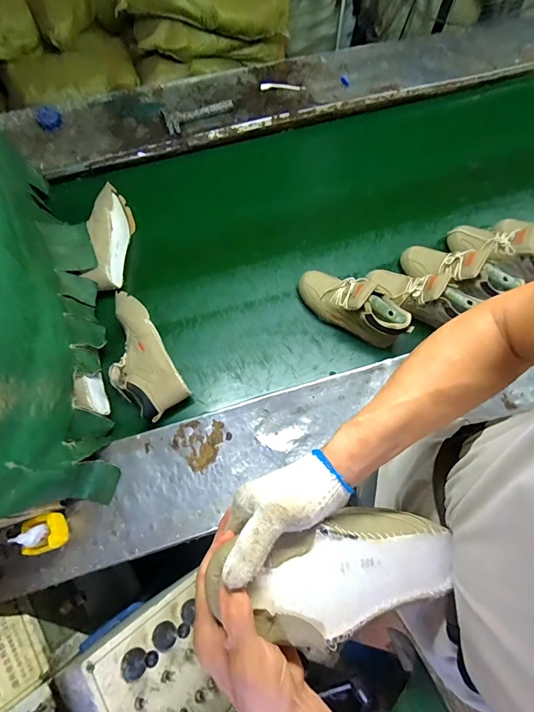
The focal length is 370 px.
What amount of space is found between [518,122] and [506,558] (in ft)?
4.94

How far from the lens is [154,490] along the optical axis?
2.468 feet

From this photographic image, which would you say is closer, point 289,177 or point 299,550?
point 299,550

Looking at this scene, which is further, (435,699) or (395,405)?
(435,699)

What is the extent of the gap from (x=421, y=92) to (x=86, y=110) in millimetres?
1006

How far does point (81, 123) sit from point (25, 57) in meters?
0.94

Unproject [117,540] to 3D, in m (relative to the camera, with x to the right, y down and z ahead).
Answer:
(-0.292, 0.361, 0.720)

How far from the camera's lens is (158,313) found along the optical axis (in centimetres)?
92.4

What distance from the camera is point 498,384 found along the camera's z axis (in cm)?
37.2

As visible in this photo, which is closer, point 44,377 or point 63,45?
point 44,377

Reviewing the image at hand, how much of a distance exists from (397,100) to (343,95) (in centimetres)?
18.1

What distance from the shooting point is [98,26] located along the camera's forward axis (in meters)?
1.69

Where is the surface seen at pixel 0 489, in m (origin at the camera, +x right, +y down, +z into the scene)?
(-0.401, 0.201, 0.555)

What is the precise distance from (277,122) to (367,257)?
1.620ft

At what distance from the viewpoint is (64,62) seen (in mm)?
1584

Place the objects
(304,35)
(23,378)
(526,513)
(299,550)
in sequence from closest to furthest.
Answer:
(526,513) < (299,550) < (23,378) < (304,35)

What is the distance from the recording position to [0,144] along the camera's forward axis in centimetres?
87.8

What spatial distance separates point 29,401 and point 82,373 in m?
0.15

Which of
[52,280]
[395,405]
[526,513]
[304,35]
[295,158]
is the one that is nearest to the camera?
[526,513]

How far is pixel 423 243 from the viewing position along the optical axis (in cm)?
100.0

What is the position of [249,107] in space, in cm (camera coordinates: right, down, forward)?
(-5.1, -73.2, 108.6)

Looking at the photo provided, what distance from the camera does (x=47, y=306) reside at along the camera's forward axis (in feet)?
2.62

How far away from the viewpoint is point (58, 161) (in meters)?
1.03
